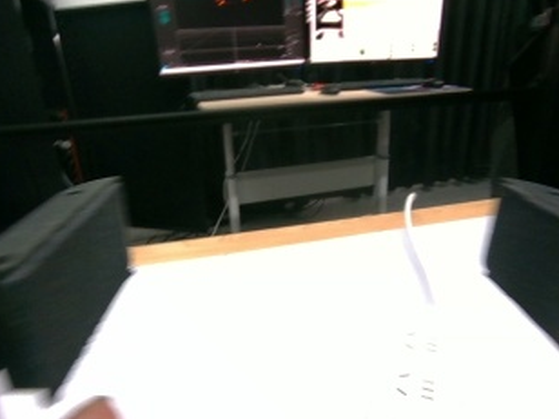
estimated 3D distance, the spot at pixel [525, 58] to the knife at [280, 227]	not in this picture
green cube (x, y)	not visible
